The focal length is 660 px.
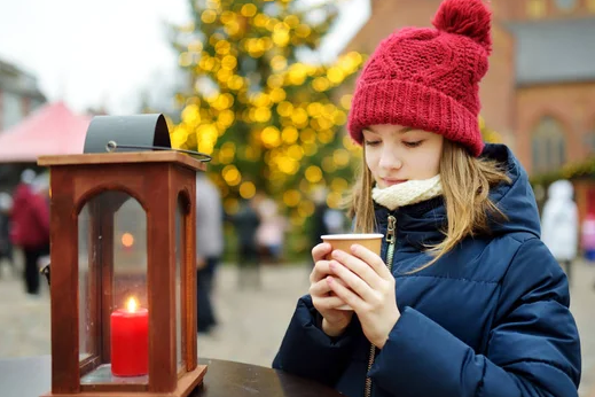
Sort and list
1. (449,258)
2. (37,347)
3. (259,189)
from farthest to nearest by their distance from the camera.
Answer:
(259,189)
(37,347)
(449,258)

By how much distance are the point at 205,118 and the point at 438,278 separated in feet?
52.0

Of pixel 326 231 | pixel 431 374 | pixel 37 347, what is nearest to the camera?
pixel 431 374

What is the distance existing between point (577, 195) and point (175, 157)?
25032 millimetres

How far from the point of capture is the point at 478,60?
5.15 feet

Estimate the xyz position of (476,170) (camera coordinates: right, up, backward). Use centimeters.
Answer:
(43, 7, -156)

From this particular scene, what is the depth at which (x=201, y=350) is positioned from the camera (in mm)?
6376

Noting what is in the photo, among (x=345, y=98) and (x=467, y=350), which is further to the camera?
(x=345, y=98)

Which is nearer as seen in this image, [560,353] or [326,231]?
[560,353]

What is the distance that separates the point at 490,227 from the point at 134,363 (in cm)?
80

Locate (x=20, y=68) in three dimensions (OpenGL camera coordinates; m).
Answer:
(-13.21, 6.19, -31.56)

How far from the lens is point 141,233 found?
1172 millimetres

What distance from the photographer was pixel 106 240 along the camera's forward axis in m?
1.25

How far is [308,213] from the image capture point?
18165mm

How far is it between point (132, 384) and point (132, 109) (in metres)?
25.4

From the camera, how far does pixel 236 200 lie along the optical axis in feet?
59.0

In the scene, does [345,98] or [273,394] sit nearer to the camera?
[273,394]

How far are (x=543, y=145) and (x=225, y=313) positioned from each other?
1195 inches

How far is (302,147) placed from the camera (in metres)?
17.3

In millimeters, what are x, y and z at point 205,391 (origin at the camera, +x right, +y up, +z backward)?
(-181, -380, -1291)

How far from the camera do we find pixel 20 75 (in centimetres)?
3239

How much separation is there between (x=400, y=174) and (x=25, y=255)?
8.49m

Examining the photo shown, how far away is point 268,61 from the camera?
16.9m
